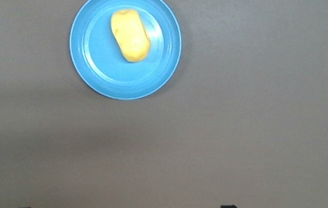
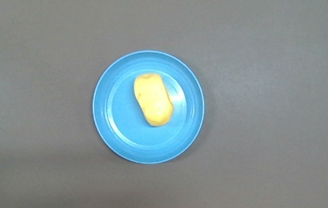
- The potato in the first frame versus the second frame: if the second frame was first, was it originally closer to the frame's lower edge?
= yes
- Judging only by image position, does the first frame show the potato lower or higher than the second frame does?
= higher
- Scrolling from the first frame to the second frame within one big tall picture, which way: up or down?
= up
